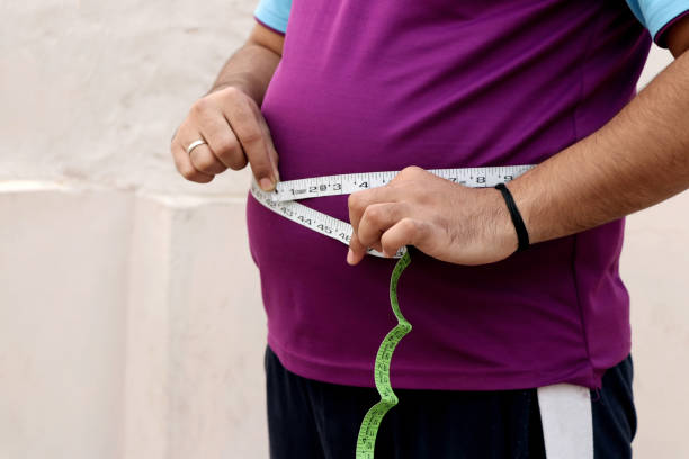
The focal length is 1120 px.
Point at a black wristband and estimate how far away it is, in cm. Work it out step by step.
Location: (515, 217)
Endpoints: (502, 183), (526, 249)
Apparent size = √((526 − 502)² + (249 − 183)²) = 70 px
Actual size ≈ 6.3 cm
Distance from the camera = focal length × actual size ÷ apparent size = 1120 × 6.3 ÷ 70 = 100.8 cm
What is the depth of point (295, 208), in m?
1.133
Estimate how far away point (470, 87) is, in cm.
106.4
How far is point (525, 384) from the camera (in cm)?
107.0
